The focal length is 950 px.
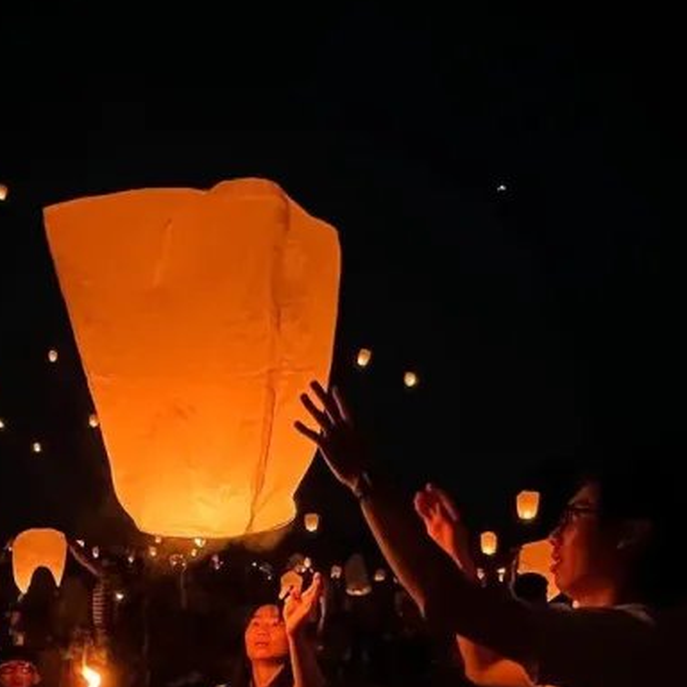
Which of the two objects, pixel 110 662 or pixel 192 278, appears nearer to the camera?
pixel 192 278

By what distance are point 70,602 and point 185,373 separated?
1138 centimetres

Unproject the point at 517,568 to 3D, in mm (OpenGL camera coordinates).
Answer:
(1378, -1773, -7507)

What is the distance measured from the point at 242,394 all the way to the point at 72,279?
54 centimetres

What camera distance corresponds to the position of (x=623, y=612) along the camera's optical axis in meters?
2.05

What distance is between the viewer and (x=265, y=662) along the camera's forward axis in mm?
3844

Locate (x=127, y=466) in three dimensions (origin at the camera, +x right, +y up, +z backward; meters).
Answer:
(-0.58, -0.33, -2.53)

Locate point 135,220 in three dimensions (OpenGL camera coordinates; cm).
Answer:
(-53, 31, -242)

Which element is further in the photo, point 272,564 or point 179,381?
point 272,564

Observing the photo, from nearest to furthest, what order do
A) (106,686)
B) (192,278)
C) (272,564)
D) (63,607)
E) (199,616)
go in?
1. (192,278)
2. (106,686)
3. (63,607)
4. (199,616)
5. (272,564)

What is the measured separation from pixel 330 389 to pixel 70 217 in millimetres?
831

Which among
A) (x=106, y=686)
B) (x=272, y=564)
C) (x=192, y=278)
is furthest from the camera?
(x=272, y=564)

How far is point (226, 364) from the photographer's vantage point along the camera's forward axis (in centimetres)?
240

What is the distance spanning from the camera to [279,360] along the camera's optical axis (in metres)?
2.44

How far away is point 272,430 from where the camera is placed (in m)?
2.52

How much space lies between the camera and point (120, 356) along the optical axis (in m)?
2.44

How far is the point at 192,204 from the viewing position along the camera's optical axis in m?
2.40

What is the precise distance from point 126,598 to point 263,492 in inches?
460

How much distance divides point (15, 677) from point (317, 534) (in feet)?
96.7

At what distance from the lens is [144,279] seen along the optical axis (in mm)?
2396

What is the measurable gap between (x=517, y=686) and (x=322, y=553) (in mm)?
30200

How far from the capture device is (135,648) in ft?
46.2

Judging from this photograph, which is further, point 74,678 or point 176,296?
point 74,678
